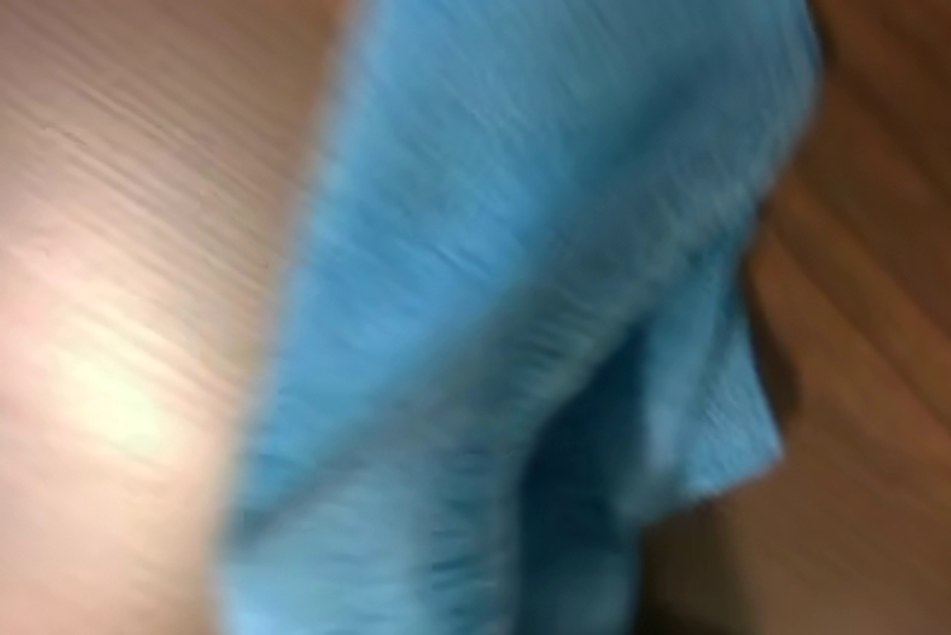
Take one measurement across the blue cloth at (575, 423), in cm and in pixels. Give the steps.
True span ≈ 12.6 cm
Endpoints: (259, 411), (775, 432)
Span in pixels = √((775 - 259)² + (432 - 411)²) = 516 px
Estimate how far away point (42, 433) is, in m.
0.197
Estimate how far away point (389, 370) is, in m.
0.173
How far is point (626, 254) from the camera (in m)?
0.165
